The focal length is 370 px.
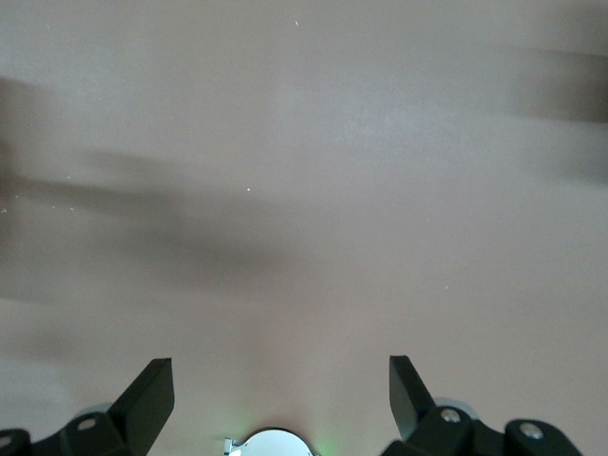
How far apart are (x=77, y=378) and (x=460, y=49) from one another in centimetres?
91.2

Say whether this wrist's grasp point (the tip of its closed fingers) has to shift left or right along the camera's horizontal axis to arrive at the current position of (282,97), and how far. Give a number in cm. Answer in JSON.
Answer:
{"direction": "left", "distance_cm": 2.8}

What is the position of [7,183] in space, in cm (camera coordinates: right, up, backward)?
(-52.4, 8.0, -63.8)

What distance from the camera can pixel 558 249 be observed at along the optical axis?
0.635m

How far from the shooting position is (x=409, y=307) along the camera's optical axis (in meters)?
0.665

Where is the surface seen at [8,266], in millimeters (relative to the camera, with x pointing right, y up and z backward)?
(-549, -68, -670)

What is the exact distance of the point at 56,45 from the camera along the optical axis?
0.587m

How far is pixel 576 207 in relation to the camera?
618mm

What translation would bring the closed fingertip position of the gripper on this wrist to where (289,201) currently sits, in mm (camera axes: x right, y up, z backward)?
(-18, 107, -467)

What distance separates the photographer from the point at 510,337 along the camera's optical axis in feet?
2.204

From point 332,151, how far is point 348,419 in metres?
0.516

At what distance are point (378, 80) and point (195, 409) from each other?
698 millimetres

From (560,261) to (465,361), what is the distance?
24.5 centimetres

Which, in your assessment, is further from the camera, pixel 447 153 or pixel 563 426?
pixel 563 426

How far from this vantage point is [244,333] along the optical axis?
68.6 centimetres

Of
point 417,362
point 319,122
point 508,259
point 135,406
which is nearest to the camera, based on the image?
point 135,406

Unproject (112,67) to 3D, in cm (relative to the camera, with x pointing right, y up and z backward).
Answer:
(-31.5, 26.3, -59.2)

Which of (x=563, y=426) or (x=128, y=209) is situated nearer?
(x=128, y=209)

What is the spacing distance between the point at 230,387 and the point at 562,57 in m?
0.808

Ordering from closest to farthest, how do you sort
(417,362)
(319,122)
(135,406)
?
(135,406) < (319,122) < (417,362)

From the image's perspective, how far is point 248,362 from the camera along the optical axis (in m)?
0.698

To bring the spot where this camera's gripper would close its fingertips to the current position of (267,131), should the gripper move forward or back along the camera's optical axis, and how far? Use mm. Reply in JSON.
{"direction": "forward", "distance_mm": 443}

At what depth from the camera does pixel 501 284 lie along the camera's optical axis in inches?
25.63

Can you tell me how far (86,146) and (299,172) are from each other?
1.197 ft

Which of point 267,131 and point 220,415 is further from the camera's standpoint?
point 220,415

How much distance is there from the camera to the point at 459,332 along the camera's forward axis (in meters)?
0.672

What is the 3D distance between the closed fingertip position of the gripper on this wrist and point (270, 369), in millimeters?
577
